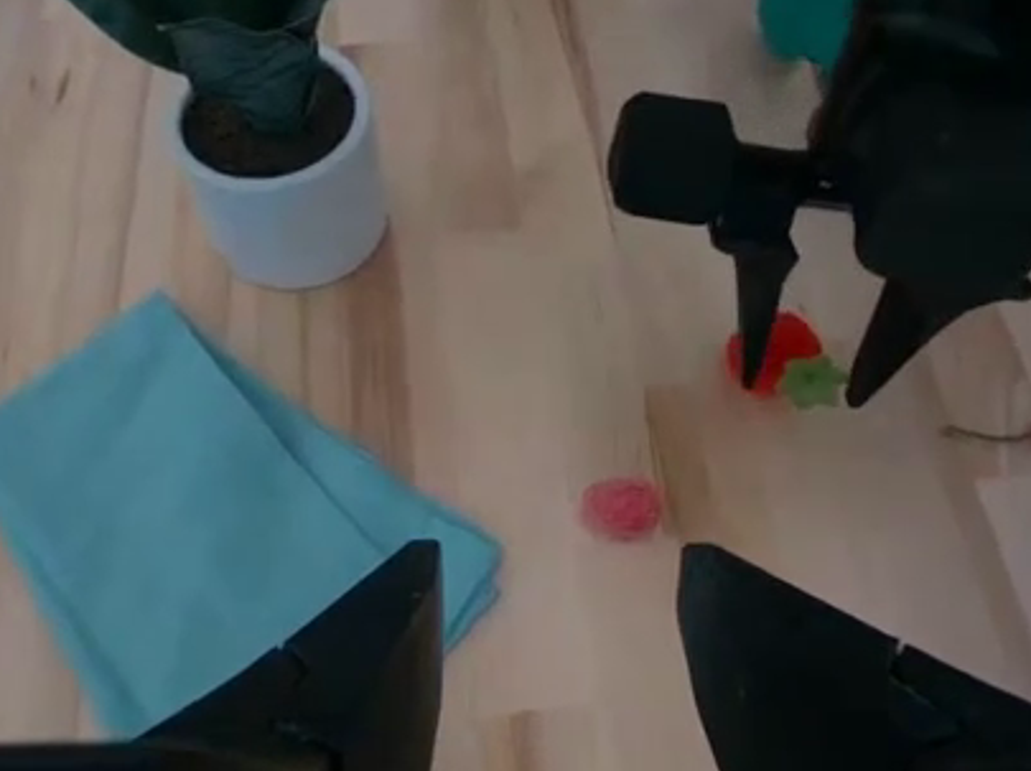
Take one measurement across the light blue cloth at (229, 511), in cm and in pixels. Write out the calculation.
Actual span ~ 14.3 cm
Opposite edges: (45, 615), (349, 444)
Apparent span = sqrt((349 - 45)**2 + (615 - 444)**2) = 349 px
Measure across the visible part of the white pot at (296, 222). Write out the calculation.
Actual span ~ 8.6 cm
Opposite edges: (199, 207), (376, 149)
Apparent span = sqrt((376 - 199)**2 + (207 - 149)**2) = 186 px
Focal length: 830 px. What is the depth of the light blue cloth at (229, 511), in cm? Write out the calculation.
Distance from the camera = focal length * actual span / apparent span = 830 * 14.3 / 349 = 34.0 cm
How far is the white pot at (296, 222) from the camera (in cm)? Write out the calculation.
Distance from the camera = focal length * actual span / apparent span = 830 * 8.6 / 186 = 38.4 cm
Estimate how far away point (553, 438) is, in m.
0.383
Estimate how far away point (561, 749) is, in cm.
32.4
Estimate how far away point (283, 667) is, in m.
0.070
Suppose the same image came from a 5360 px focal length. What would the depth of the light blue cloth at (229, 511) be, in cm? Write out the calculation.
Distance from the camera = focal length * actual span / apparent span = 5360 * 14.3 / 349 = 219.6 cm
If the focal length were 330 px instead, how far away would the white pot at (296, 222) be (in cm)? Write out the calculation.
Distance from the camera = focal length * actual span / apparent span = 330 * 8.6 / 186 = 15.3 cm
